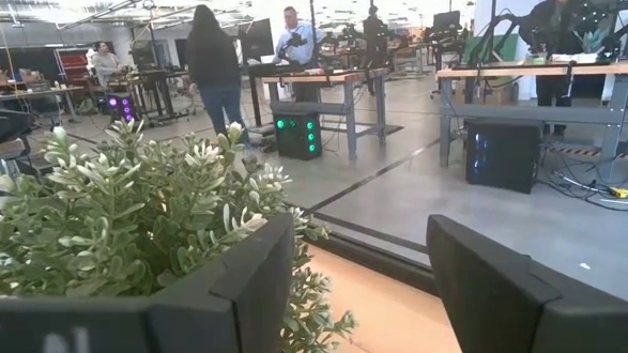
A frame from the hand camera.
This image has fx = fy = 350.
What distance is the surface at (x=457, y=158) from the camera at?
A) 2878 centimeters B) 321 centimeters C) 1385 centimeters D) 667 centimeters
Answer: B
Between the surface at (x=105, y=236) and the surface at (x=20, y=148), how much farther out is the latter?
A) 249 centimeters B) 132 centimeters C) 468 centimeters
Answer: B
Camera-wise, the surface at (x=297, y=172) or the surface at (x=486, y=203), which is closer?
A) the surface at (x=486, y=203) B) the surface at (x=297, y=172)
Answer: A
